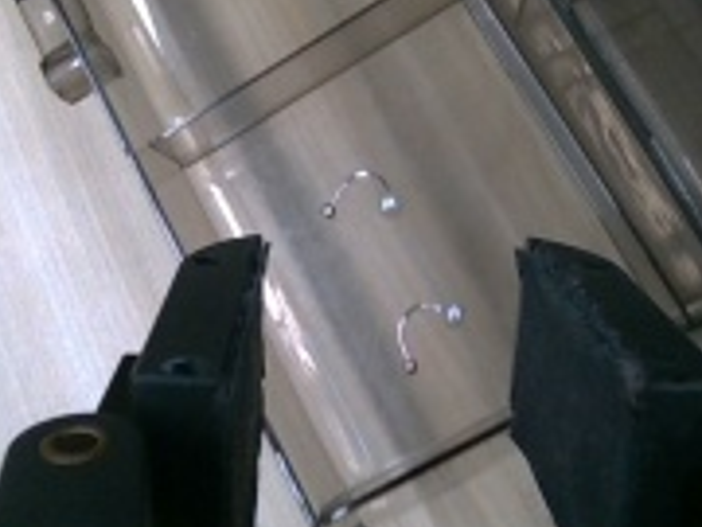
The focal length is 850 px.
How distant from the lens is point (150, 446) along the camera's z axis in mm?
72

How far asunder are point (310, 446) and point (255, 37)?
0.097 meters

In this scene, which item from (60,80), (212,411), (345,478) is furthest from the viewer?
(345,478)

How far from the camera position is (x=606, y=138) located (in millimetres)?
193

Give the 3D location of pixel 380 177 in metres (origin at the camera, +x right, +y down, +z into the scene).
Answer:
(0.006, -0.020, 0.195)

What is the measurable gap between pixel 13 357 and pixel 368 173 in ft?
0.305

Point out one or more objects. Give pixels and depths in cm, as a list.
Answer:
- drawer (302, 68): 20.1 cm

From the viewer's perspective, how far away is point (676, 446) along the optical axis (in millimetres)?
70

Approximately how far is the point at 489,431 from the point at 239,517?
11.6 cm

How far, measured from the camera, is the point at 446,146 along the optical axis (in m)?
0.195

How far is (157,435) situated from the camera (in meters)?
0.072

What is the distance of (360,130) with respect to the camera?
0.647 feet

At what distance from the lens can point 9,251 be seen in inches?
7.84

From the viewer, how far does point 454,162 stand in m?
0.194

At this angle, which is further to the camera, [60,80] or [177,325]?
[60,80]

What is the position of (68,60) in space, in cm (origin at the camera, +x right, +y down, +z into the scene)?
(-5.4, -3.8, 15.7)

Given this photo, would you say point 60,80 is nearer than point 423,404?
Yes

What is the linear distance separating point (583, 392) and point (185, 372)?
36 mm
